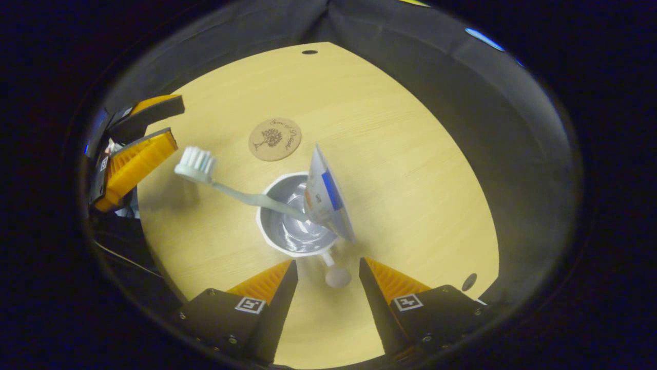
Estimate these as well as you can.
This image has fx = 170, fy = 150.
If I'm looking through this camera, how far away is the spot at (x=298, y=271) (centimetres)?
20.6 cm
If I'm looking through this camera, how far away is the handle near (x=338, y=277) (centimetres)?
11.6 cm
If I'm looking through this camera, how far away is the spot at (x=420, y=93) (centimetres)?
31.2 cm
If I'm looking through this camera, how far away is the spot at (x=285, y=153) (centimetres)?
25.6 cm
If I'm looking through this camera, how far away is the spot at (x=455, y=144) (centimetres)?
27.8 cm
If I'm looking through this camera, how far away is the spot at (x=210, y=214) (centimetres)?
22.2 cm
